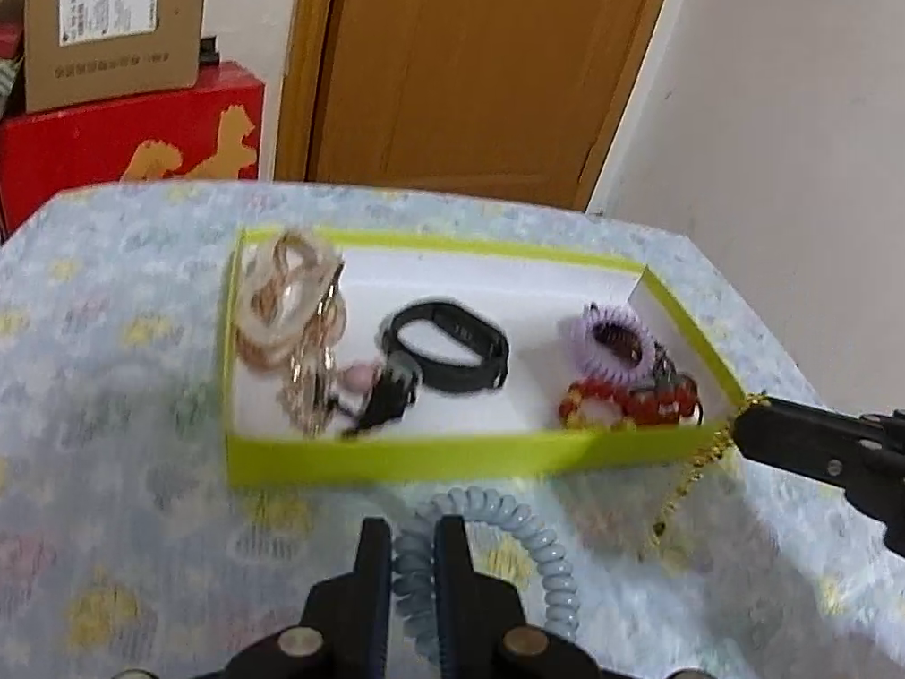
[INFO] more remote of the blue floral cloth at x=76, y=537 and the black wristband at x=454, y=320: the black wristband
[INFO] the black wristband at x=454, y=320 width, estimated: 7 cm
